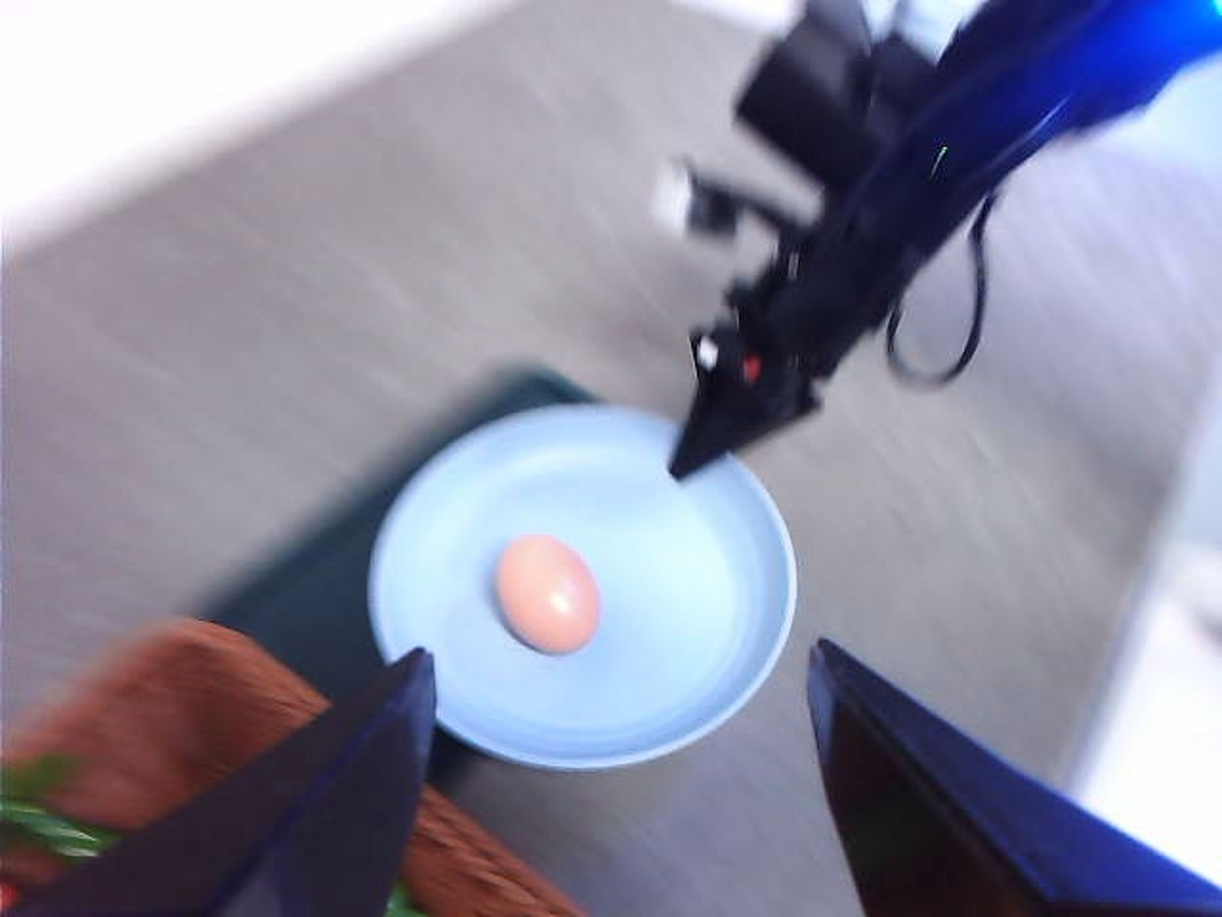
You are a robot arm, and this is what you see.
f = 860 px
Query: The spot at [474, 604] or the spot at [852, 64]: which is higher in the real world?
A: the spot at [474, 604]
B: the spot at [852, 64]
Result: B
